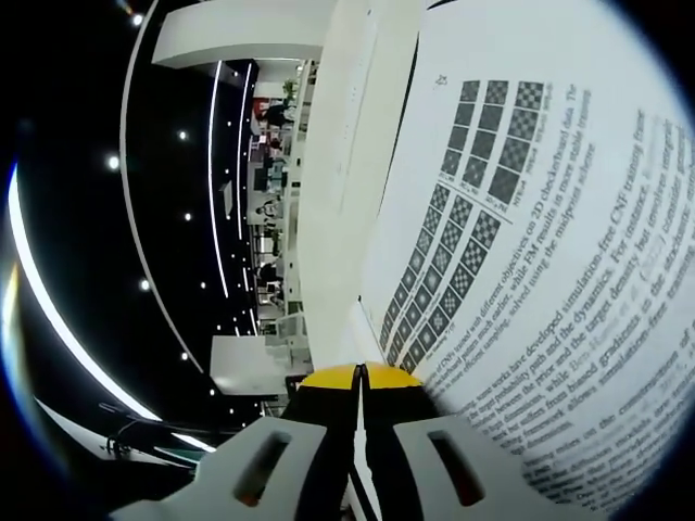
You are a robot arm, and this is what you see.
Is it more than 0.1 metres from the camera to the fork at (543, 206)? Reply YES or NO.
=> The camera can't see the fork from here.
Point to the printed page.
=> (543, 270)
Does the gap between the lens and the surface at (379, 86) exceed 0.1 metres? Reply YES or NO.
=> YES.
